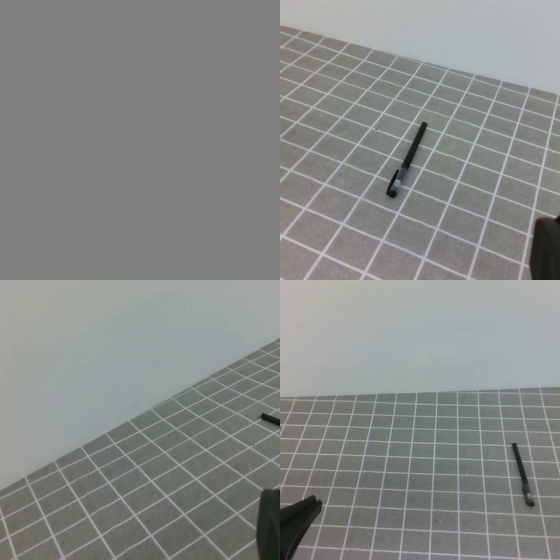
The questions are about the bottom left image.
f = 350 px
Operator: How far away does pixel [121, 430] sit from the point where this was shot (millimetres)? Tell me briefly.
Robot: Roughly 567 millimetres from the viewpoint.
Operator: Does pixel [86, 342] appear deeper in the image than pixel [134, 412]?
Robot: no
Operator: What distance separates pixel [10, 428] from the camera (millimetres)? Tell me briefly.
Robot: Around 492 millimetres.
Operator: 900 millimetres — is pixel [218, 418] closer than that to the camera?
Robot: yes
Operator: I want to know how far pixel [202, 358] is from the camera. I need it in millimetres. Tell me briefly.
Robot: Maybe 614 millimetres.
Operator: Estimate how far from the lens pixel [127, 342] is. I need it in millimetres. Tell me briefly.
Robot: Close to 517 millimetres.
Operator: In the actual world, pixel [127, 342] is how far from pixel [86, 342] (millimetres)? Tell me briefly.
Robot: About 64 millimetres apart.
